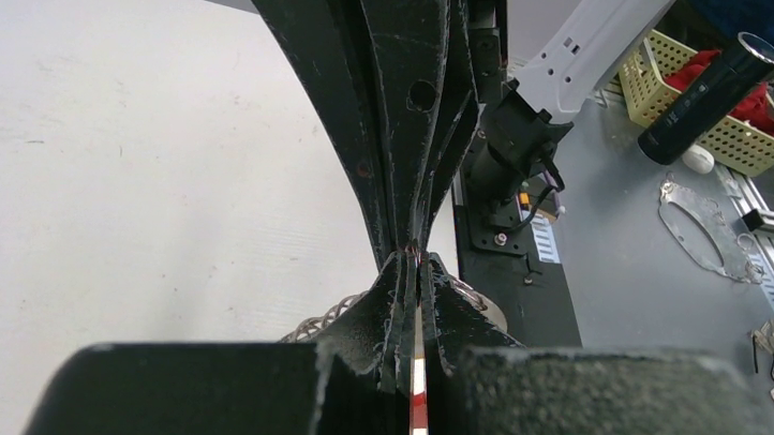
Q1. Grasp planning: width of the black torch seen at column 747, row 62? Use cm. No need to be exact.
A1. 7 cm

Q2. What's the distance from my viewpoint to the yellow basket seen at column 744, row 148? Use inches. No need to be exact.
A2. 31 in

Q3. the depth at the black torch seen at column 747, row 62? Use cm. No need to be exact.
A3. 62 cm

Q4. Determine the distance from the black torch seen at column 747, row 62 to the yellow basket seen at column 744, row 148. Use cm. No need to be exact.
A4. 23 cm

